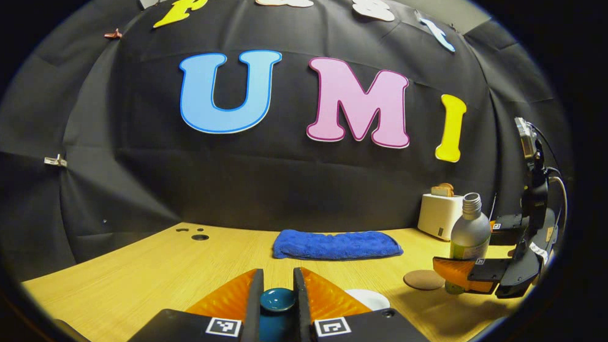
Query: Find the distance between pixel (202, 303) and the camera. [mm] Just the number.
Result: 70
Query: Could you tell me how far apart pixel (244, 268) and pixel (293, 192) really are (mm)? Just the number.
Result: 316
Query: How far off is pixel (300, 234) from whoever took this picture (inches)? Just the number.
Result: 22.7
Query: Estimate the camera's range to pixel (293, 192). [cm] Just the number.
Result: 61.3
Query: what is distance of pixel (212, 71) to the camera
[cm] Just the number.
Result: 50.1
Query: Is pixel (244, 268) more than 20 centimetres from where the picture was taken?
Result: Yes
